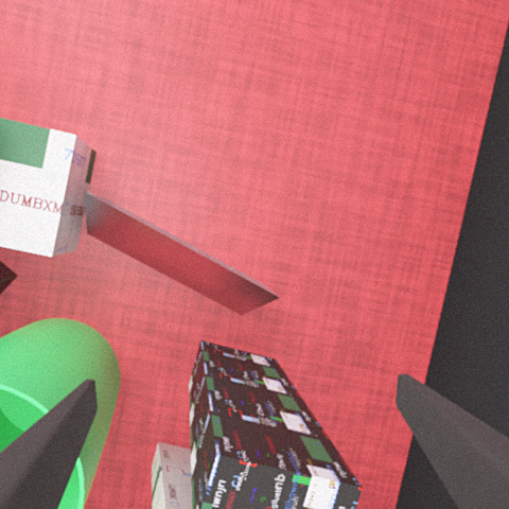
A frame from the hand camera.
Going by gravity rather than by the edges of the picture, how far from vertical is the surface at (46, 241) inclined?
approximately 90°
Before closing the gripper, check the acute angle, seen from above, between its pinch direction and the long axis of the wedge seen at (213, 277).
approximately 30°
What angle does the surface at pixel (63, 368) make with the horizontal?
approximately 89°
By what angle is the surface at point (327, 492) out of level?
approximately 0°
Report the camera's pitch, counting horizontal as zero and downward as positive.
approximately 80°
